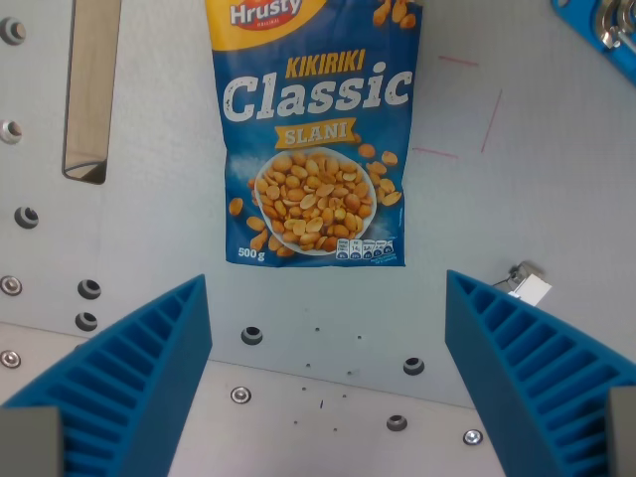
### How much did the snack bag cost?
I can't tell from the photo.

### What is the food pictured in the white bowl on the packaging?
Peanuts

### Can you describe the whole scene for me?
A blue and yellow bag of peanuts lies on a grey surface dotted with bolts and holes, between two blue gripper fingers. A small metal piece with a white tag is on the right, and part of a blue object shows in the top right corner. A long slot is on the left side of the surface.

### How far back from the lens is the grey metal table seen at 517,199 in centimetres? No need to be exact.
In camera coordinates, the grey metal table seen at 517,199 has a depth of 46 cm.

